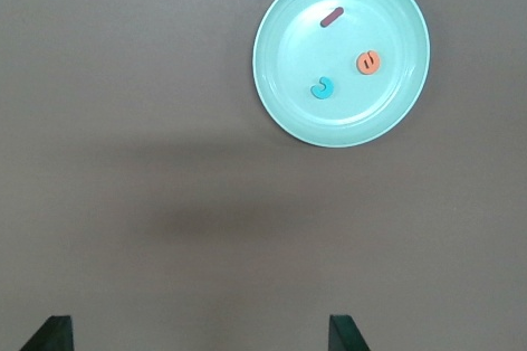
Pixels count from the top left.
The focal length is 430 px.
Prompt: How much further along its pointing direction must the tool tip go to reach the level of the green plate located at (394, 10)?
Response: Around 0.331 m forward.

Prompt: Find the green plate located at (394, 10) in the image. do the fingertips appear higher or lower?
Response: In the image, the fingertips appear lower than the green plate located at (394, 10).

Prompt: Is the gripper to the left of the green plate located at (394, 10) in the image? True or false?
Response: true

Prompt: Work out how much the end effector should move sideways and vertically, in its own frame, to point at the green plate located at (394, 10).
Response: Go 0.192 m right and 0.200 m up.

